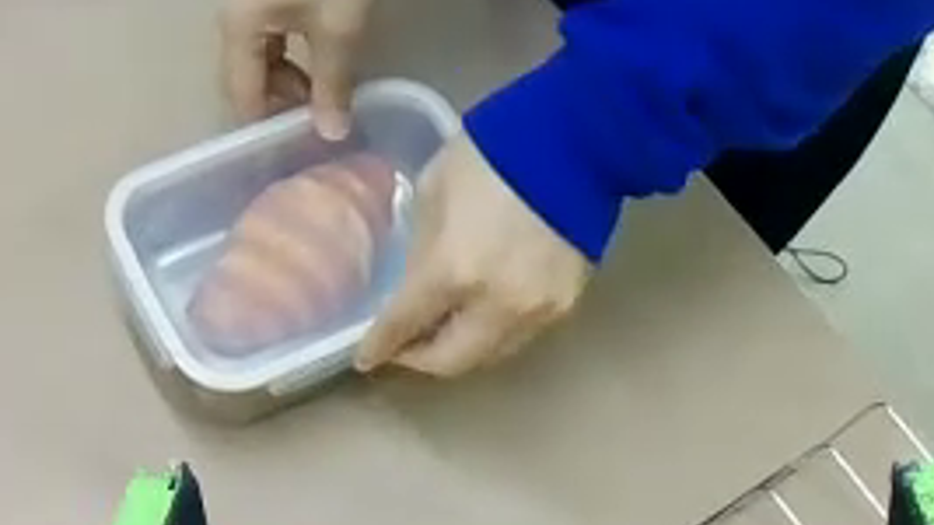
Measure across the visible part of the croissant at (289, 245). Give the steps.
Actual size ≈ 6.8 cm
Edge pixels: (249, 205), (345, 302)
Size in the image = √((345 - 249)² + (302 - 205)²) = 136 px
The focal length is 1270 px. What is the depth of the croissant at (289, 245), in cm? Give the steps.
Depth = focal length × actual size / size in the image = 1270 × 6.8 / 136 = 63.5 cm
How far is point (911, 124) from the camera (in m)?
1.991
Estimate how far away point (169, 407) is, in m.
0.598
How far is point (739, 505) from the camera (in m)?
0.604
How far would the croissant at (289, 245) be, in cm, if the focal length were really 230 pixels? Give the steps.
Depth = focal length × actual size / size in the image = 230 × 6.8 / 136 = 11.5 cm
